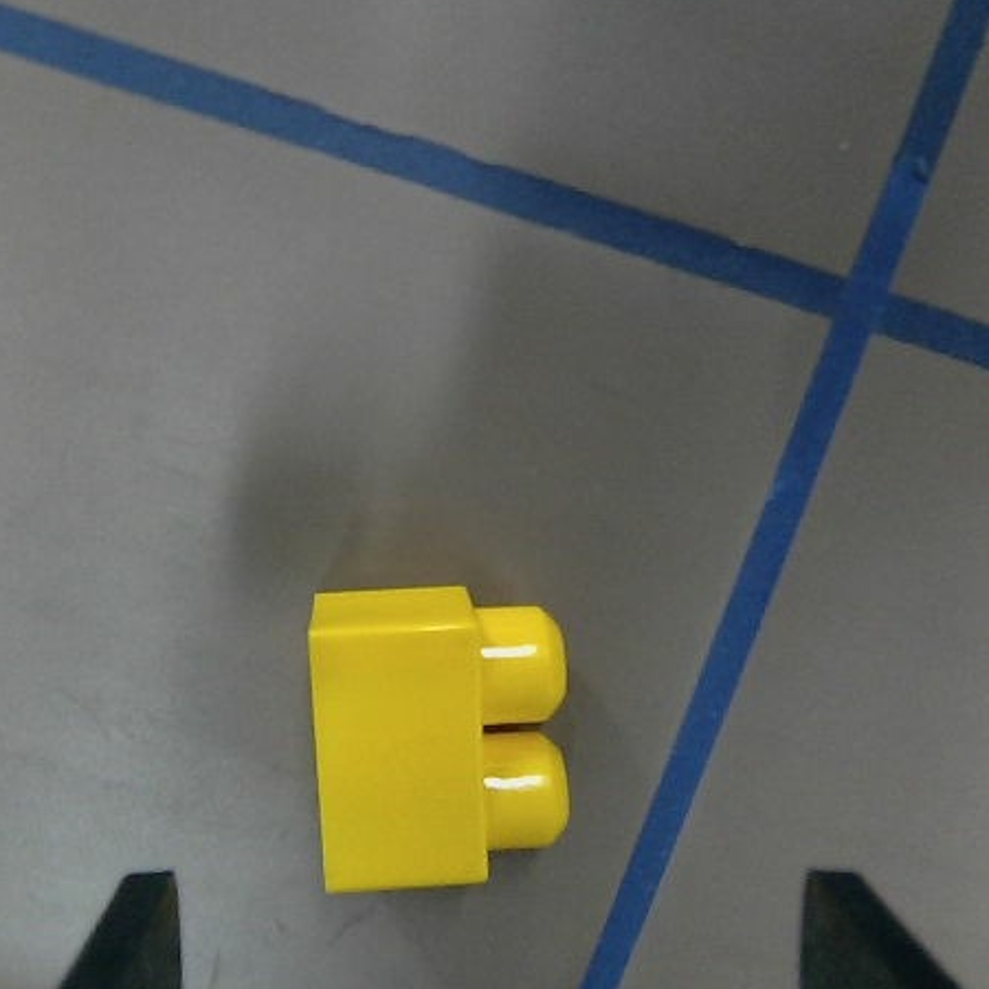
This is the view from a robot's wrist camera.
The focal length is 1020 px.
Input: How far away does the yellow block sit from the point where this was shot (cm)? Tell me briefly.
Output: The depth is 22.0 cm.
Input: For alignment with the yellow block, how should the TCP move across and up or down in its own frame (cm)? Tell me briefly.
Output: Just 1.3 cm left and 1.8 cm up.
